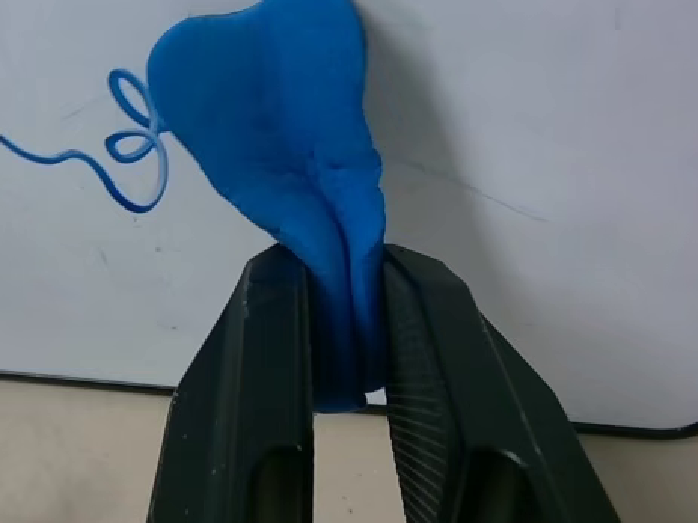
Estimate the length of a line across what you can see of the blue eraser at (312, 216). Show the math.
True size ≈ 6.1 cm
Endpoints: (239, 11), (374, 389)
Size in the image = sqrt((374 - 239)^2 + (389 - 11)^2) = 401 px
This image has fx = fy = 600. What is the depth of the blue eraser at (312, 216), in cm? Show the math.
Distance from the camera = focal length * true size / size in the image = 600 * 6.1 / 401 = 9.1 cm
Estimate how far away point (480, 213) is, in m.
0.12
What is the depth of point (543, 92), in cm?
10.4
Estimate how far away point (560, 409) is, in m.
0.07
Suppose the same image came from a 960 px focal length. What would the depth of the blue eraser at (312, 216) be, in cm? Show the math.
Distance from the camera = focal length * true size / size in the image = 960 * 6.1 / 401 = 14.6 cm
